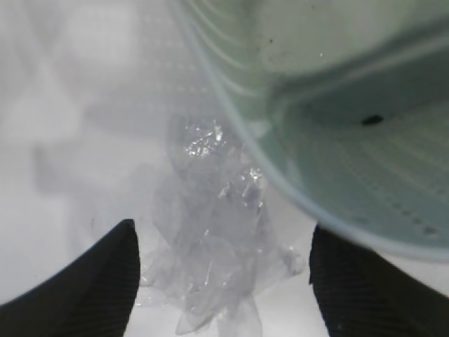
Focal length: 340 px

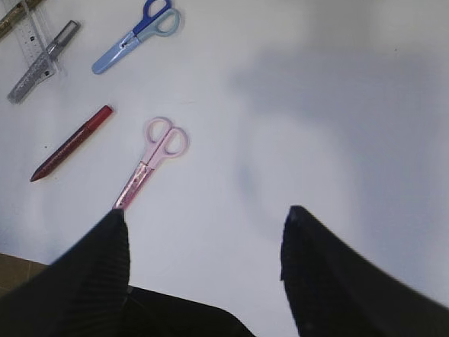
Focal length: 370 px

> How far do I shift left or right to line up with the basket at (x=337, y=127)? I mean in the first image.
For the basket at (x=337, y=127): 1.9 in to the right.
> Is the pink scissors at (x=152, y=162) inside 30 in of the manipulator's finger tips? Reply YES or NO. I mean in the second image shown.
YES.
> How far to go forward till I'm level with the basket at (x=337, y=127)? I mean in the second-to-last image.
1.3 in ahead.
